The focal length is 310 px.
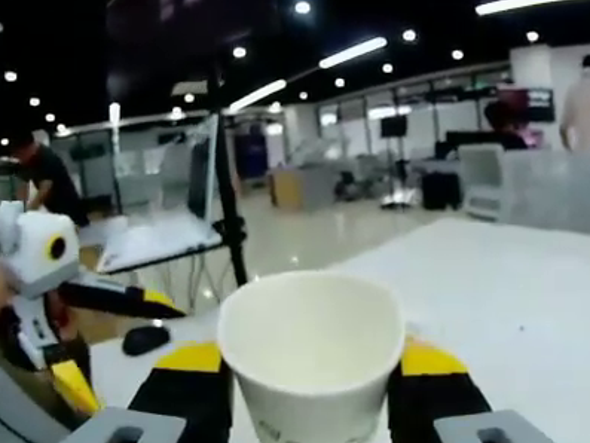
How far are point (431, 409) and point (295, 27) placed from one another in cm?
444.4

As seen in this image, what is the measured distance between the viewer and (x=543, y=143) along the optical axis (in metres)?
2.141

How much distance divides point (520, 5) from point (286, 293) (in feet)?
12.490

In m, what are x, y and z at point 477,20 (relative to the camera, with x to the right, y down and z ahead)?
(2.529, -2.777, 3.163)

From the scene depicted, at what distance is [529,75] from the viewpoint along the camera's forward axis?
3.450 meters

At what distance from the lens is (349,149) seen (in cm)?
573.5

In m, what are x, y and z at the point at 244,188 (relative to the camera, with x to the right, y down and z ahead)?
(-0.979, -0.643, 6.037)

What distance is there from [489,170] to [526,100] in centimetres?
113.3

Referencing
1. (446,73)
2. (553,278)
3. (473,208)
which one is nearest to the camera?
(553,278)

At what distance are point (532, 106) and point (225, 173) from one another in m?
2.808

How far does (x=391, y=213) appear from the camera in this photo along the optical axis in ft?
15.012

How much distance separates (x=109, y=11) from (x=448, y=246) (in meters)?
1.235

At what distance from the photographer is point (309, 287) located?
4.52 inches

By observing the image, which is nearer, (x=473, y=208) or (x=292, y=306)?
(x=292, y=306)

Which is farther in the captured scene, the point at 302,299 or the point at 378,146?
the point at 378,146

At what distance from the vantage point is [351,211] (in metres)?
4.985

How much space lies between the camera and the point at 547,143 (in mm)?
2152

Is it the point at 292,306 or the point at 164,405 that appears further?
the point at 292,306

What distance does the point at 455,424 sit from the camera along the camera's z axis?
59 millimetres

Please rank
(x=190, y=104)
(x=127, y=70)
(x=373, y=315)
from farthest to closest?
(x=190, y=104)
(x=127, y=70)
(x=373, y=315)

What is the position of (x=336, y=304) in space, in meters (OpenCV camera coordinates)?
(0.015, 0.030, 0.110)

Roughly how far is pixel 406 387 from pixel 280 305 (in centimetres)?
5.2

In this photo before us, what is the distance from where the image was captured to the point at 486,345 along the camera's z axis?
38.3 cm
